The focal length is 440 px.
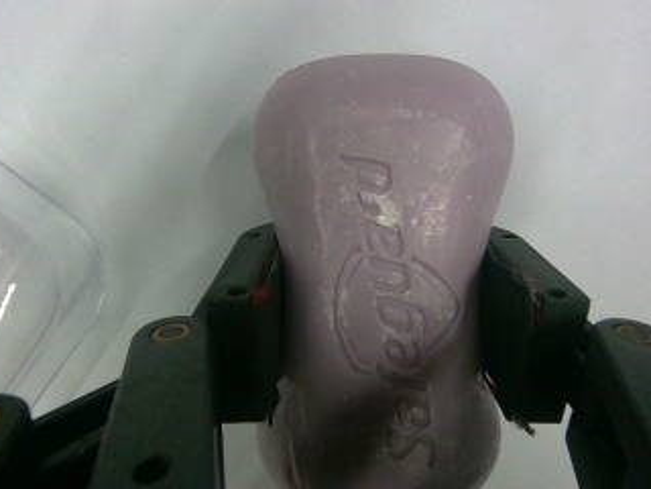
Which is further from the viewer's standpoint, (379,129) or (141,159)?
(141,159)

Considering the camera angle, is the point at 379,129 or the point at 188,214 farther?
the point at 188,214

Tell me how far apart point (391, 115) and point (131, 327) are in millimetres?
101

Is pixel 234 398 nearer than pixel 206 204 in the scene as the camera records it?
Yes

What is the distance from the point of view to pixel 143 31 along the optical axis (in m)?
0.12

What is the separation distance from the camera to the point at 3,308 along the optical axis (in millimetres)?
130

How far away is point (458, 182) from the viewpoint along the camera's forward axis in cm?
6.7

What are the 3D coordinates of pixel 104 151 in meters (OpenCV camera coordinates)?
(-0.061, -0.026, 0.124)

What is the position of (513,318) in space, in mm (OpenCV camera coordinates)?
(31, 12, 72)

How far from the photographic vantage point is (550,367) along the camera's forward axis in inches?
2.72

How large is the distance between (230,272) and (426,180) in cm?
3.6

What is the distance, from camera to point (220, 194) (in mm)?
123

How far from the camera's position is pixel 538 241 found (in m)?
0.12

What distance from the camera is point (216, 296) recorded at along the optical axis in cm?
6.9

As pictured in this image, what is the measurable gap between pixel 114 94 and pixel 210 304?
8.4 cm

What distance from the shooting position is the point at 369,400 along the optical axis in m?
0.07

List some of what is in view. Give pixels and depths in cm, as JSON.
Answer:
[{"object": "lilac soap bar", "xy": [383, 194], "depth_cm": 6.7}]
